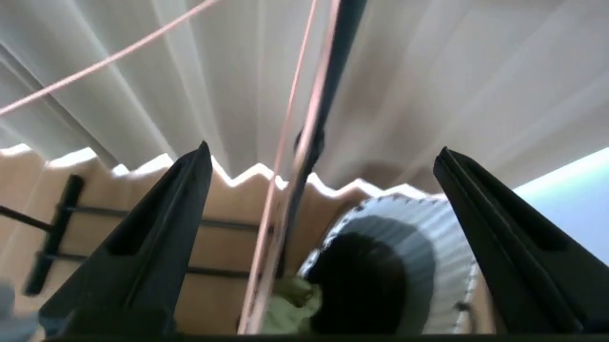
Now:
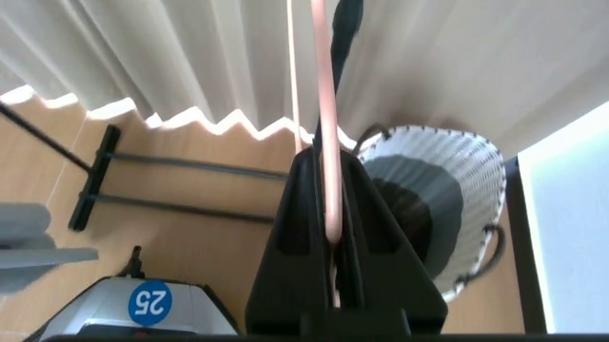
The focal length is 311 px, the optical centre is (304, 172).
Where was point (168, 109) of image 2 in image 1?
[135, 159]
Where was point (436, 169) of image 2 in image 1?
[410, 227]
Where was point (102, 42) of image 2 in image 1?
[58, 101]
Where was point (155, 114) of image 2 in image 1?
[120, 165]
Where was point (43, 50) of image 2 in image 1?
out of view
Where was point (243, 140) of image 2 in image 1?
[215, 187]
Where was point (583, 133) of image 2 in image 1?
[549, 190]
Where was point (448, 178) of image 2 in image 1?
[422, 236]
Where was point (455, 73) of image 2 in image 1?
[427, 131]
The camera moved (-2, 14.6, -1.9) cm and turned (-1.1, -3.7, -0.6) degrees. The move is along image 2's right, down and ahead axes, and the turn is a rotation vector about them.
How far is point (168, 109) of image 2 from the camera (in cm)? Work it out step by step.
In image 1: (135, 159)
Lens distortion: small
With the camera's turn undone = (135, 159) rotated by (1.1, 3.7, 0.6) degrees = (160, 152)
Parallax in y = 152 − 109 = 43 px
Pixels from centre = 152 − 172 = -20 px
Depth = (focal length × move down − pixels from centre × move ahead) ÷ parallax = (311 × 14.6 − (-20) × (-1.9)) ÷ 43 = (4540.6 − 38) ÷ 43 = 4502.6 ÷ 43 = 104.7 cm
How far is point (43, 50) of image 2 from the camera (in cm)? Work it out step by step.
In image 1: out of view, so can't triangulate
Depth ≈ 80.4 cm
